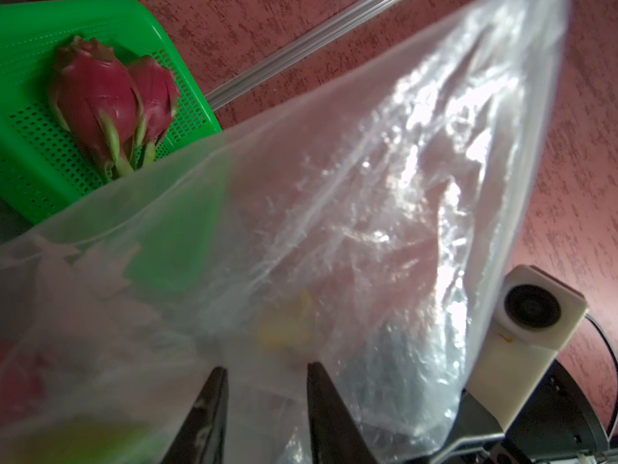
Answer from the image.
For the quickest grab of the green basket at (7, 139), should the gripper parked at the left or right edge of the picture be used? left
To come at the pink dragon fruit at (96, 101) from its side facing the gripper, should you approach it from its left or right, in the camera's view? right
